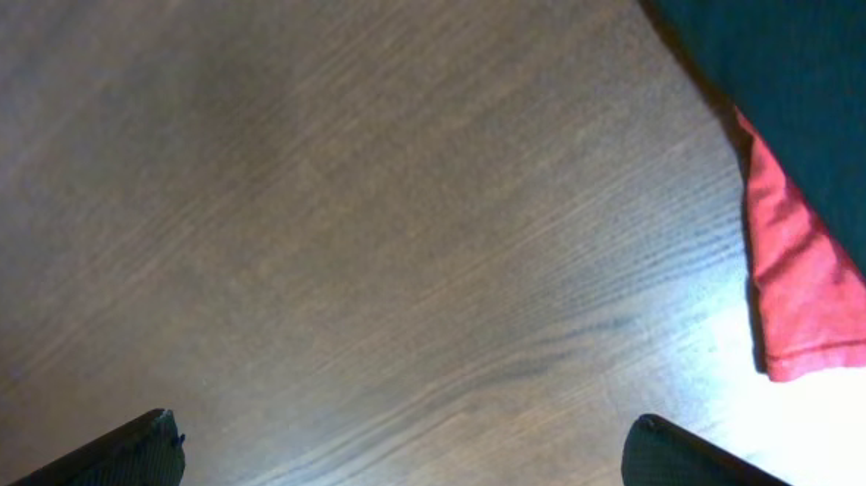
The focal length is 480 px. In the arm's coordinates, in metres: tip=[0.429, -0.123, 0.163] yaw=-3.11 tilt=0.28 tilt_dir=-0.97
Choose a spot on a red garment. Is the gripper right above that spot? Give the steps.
Red garment: at (815, 295)
Where the gripper would land: (451, 268)
Offset right in the picture ≈ 0.174 m
Offset up in the picture ≈ -0.004 m
Picture right, in the arm's axes = (cos(yaw), sin(yaw)) = (cos(-3.11), sin(-3.11)) = (-1.000, -0.032)
Picture up, in the arm's axes = (-sin(yaw), cos(yaw)) = (0.032, -1.000)
Move = offset right * picture right + offset up * picture up = 0.174 * (-1.000, -0.032) + (-0.004) * (0.032, -1.000) = (-0.174, -0.002) m
New position = tip + move = (0.429, -0.123) + (-0.174, -0.002) = (0.255, -0.125) m
Length of the move = sqrt((-0.174)^2 + (-0.002)^2) = 0.174 m
Lined up (within 0.02 m)? 0.174 >= 0.02, so no
